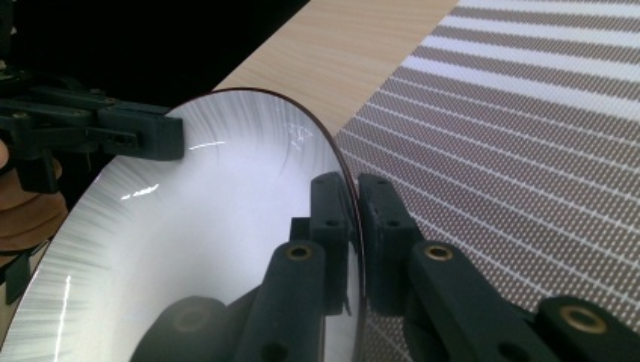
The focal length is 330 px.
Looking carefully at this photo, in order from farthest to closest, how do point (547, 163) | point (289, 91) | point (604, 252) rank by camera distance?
point (289, 91) → point (547, 163) → point (604, 252)

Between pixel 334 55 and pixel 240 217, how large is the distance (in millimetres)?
163

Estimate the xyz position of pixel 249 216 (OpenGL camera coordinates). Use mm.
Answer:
(-36, -19, -170)

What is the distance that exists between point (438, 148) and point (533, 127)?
0.147 feet

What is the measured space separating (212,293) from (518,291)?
0.460 ft

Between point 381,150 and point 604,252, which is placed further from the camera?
point 381,150

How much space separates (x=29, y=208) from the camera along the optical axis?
0.649ft

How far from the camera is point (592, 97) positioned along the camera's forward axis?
0.511 feet

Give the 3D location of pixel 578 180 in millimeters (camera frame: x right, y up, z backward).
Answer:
(110, 0, -137)

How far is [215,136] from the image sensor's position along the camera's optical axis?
17.2 centimetres

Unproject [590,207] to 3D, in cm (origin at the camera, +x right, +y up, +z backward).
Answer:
(10.8, -1.1, -13.0)

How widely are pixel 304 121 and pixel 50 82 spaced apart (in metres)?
0.168

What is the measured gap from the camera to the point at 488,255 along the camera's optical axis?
13.5 centimetres

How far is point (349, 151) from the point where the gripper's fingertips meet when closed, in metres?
0.091

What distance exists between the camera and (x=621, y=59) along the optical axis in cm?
16.1

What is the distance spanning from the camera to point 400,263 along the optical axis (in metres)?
0.076

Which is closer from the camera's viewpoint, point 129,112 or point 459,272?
point 459,272

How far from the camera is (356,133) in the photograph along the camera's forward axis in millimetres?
205

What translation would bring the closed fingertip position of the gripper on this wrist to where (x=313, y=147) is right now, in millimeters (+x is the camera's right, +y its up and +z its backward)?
(-11, 20, -26)

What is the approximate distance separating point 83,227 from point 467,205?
19.9 centimetres

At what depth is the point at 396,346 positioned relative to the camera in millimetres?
129

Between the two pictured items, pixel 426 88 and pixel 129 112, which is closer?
pixel 129 112

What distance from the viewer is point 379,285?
0.255 ft

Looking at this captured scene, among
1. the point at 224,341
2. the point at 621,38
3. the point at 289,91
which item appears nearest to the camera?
the point at 224,341

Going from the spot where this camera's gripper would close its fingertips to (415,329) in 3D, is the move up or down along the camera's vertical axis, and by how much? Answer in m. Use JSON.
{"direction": "down", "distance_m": 0.025}

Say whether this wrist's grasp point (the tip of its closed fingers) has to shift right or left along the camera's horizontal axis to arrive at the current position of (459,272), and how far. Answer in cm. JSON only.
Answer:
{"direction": "right", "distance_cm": 1.8}
